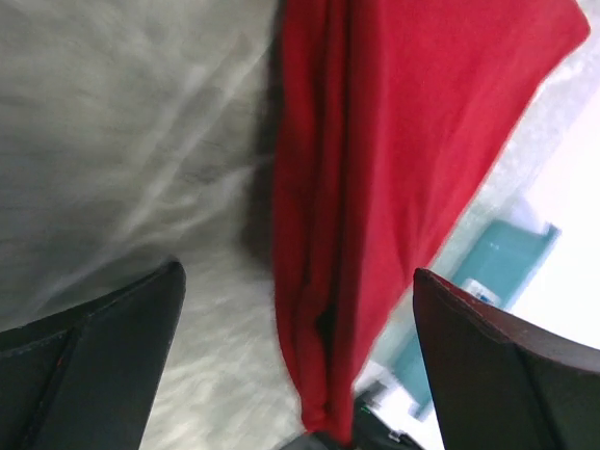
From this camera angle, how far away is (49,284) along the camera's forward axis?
0.116m

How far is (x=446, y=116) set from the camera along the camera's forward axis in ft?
0.624

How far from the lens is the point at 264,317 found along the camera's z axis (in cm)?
22.6

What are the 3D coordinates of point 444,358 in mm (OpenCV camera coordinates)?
(40, 37, 110)

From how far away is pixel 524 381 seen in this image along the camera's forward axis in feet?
0.225

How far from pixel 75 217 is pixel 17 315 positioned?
0.033m

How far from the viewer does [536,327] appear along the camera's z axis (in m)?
0.090

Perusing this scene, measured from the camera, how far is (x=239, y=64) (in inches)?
4.79

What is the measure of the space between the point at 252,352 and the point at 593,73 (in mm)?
629

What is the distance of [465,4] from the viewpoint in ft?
0.517

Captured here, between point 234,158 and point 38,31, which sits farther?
point 234,158

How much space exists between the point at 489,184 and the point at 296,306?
1.272ft

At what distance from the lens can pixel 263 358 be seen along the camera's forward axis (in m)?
0.257

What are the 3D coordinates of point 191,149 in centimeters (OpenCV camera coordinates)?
(-3.3, -2.3, 12.6)

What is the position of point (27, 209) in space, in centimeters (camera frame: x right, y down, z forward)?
(-6.6, -0.4, 10.0)

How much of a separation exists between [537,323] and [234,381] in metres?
0.679

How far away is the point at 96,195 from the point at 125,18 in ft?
0.151

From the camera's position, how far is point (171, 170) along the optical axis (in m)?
0.125

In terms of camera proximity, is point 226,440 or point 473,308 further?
point 226,440

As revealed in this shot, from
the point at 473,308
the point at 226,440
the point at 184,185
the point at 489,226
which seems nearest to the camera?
the point at 473,308

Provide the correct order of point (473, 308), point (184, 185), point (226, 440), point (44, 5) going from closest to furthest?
1. point (44, 5)
2. point (473, 308)
3. point (184, 185)
4. point (226, 440)

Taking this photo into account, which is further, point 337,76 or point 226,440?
point 226,440

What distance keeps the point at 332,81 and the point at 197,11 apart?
41 millimetres
